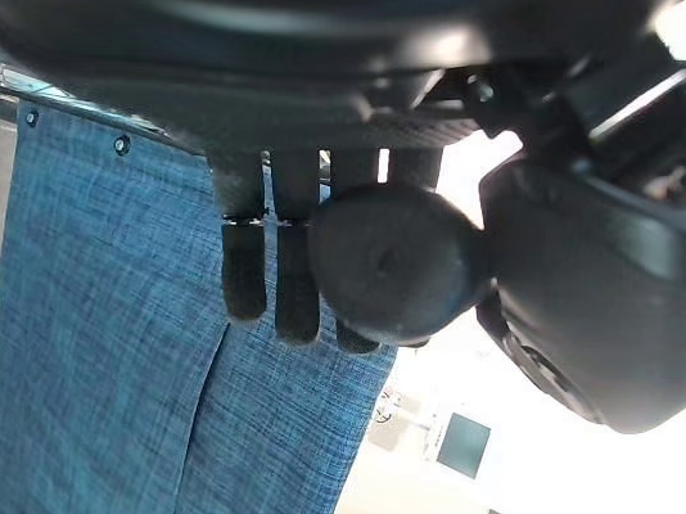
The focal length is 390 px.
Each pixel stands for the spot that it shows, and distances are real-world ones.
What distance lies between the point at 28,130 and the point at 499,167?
0.479 metres

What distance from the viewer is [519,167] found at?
0.067m

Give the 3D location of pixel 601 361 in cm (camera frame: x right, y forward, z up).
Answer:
(4.4, 6.5, -1.8)

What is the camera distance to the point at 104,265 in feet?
1.114

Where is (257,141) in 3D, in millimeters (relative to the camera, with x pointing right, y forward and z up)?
(-17, 77, 22)

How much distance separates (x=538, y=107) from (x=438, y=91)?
16mm

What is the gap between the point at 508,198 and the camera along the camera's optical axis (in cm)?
6.9

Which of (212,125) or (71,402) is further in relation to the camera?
(71,402)

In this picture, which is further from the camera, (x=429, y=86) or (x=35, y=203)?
(x=35, y=203)

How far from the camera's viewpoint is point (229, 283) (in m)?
0.133

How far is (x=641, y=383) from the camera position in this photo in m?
0.063

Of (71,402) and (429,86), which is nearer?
(429,86)

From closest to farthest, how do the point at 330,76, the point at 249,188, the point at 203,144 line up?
the point at 330,76, the point at 203,144, the point at 249,188

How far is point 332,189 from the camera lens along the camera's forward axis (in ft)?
0.370

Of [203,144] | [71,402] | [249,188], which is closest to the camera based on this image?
[203,144]

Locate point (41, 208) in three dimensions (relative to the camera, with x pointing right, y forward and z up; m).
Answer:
(-0.293, 0.373, 0.046)

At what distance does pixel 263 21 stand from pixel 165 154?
0.318 meters

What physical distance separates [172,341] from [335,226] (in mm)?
266

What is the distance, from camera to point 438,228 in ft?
0.256

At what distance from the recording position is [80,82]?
0.175ft

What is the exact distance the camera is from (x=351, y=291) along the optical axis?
0.296ft

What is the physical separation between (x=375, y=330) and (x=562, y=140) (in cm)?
5.2

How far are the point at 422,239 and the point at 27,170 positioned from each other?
0.460 m
